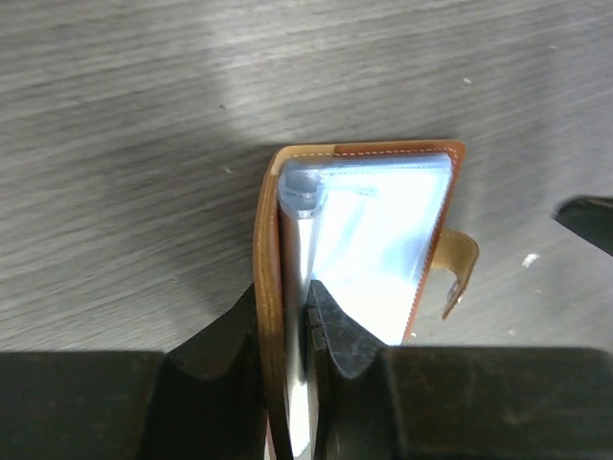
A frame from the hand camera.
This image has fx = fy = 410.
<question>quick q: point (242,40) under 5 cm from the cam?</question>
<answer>No.</answer>
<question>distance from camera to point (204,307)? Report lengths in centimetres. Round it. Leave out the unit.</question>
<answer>15</answer>
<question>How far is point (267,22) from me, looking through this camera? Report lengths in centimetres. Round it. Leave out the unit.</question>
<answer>11</answer>
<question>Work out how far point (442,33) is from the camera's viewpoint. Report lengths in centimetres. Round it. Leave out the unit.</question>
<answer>14</answer>
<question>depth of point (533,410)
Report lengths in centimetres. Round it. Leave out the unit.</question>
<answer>3</answer>
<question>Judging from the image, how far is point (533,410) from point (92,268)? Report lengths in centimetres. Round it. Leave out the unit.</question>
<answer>13</answer>
